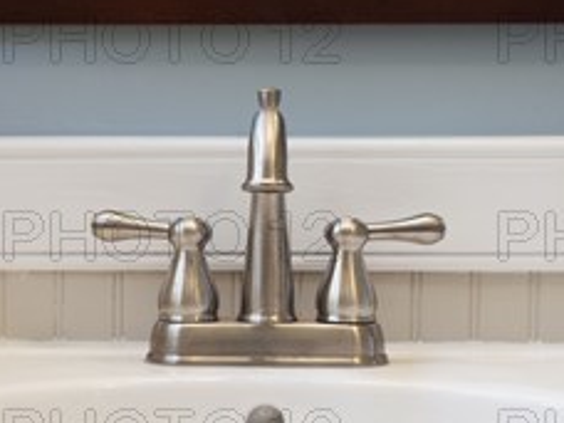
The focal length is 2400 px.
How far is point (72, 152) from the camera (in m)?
1.66
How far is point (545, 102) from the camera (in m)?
1.67
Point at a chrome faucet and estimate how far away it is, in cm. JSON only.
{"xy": [268, 273], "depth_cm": 157.2}
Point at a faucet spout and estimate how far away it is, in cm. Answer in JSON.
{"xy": [268, 218], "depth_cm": 157.0}
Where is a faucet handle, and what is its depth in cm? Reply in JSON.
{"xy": [352, 268], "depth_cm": 157.2}
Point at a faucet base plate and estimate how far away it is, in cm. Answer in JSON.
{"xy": [268, 345], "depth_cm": 156.4}
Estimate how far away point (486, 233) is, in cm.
165.6
